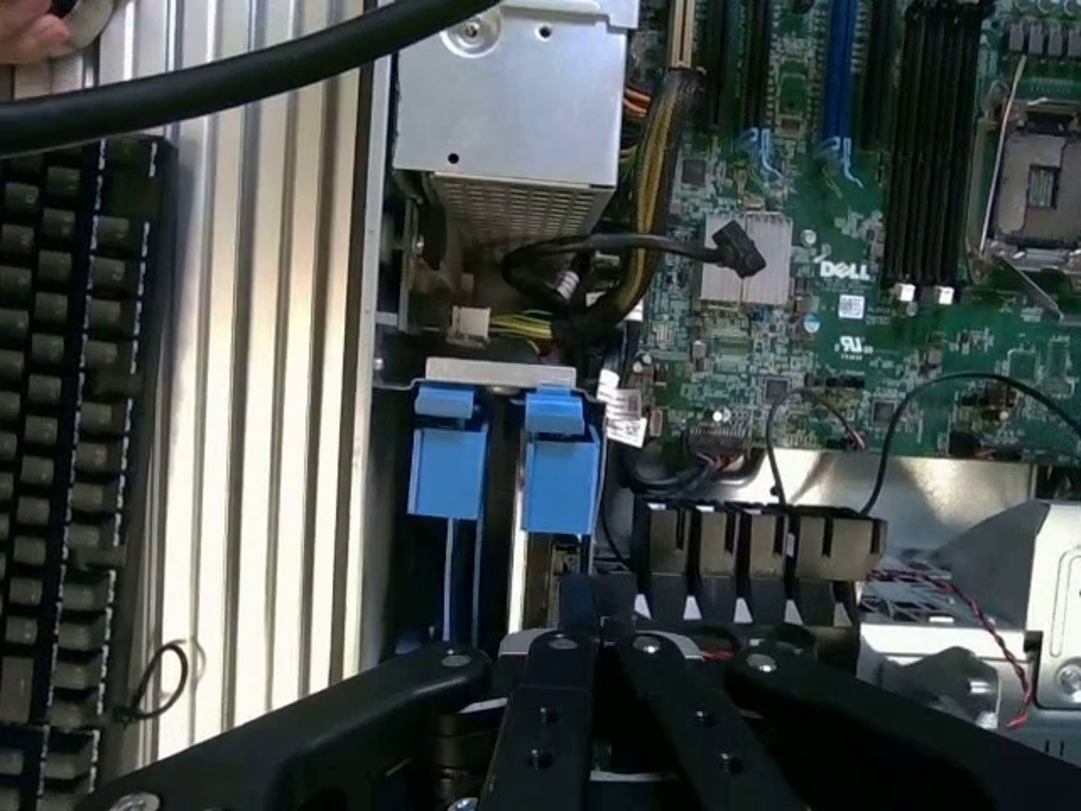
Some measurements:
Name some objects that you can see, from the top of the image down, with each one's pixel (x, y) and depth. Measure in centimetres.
1. black memory slot: [720, 46]; 32.2 cm
2. black memory slot: [877, 80]; 32.3 cm
3. black memory slot: [757, 108]; 32.3 cm
4. black memory slot: [939, 147]; 33.3 cm
5. black memory slot: [904, 149]; 33.3 cm
6. cpu socket: [1036, 220]; 34.2 cm
7. silver heatsink: [771, 232]; 32.6 cm
8. black keyboard: [85, 234]; 30.7 cm
9. green computer motherboard: [855, 301]; 34.2 cm
10. blue plastic latch: [450, 435]; 19.7 cm
11. blue plastic latch: [563, 458]; 19.9 cm

